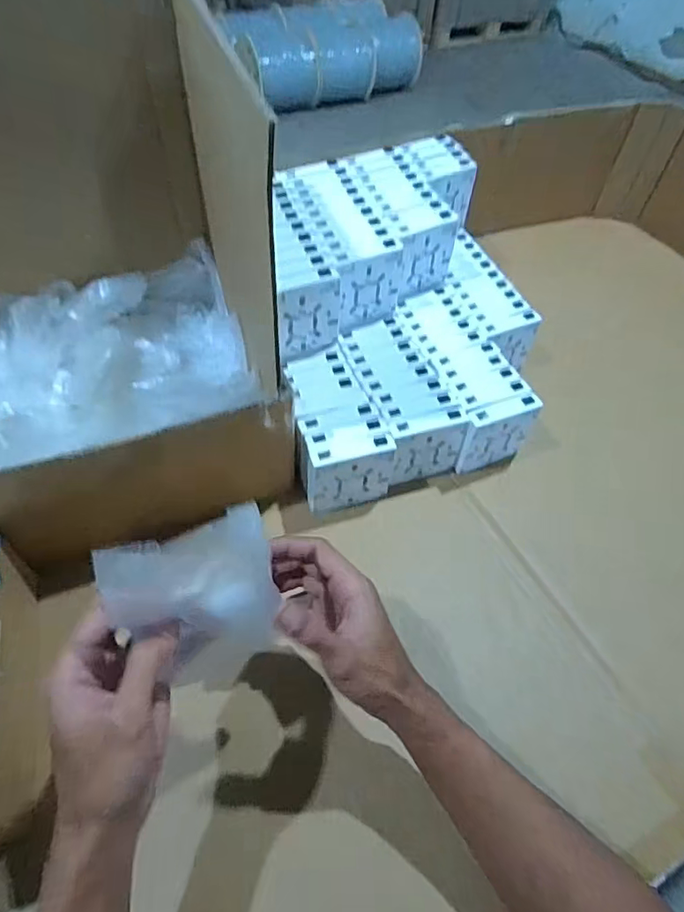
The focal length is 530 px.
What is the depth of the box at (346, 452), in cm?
56.7
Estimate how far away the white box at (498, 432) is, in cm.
59.4
